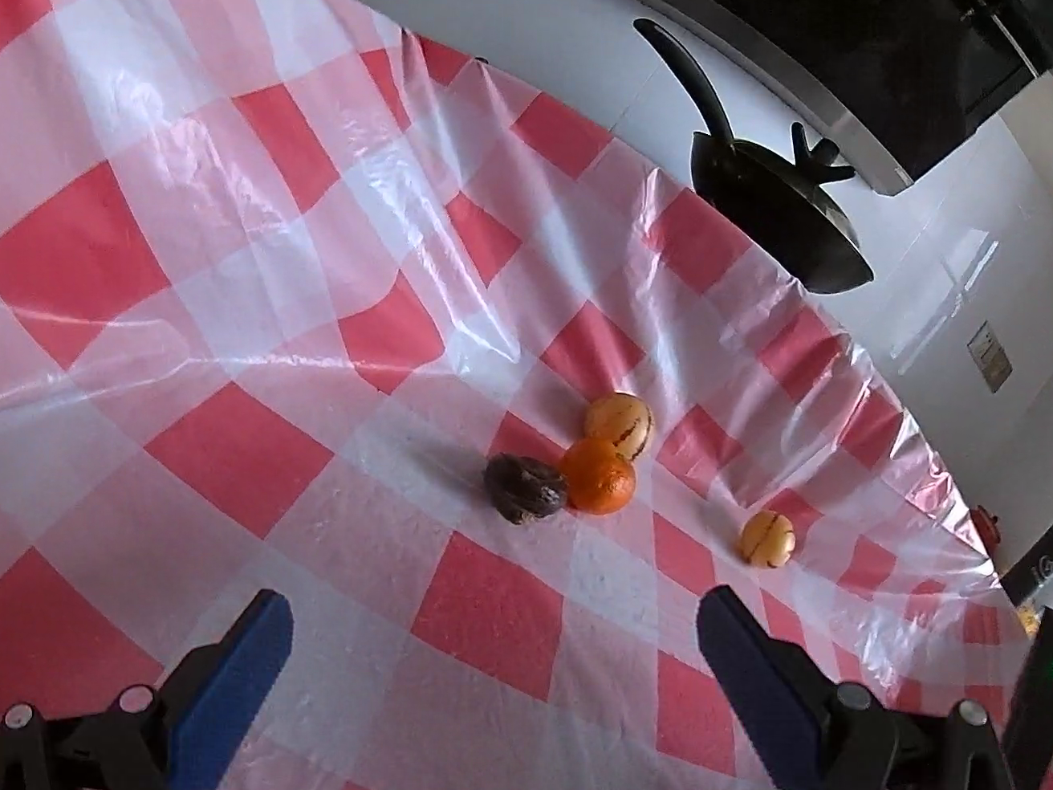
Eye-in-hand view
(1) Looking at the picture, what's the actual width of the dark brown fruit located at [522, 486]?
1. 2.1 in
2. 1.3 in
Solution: 2.
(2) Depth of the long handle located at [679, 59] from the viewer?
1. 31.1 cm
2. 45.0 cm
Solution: 1.
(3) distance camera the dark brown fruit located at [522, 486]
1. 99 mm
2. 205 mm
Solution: 2.
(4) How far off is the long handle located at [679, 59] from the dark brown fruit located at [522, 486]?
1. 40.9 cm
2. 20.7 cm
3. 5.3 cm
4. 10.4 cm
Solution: 1.
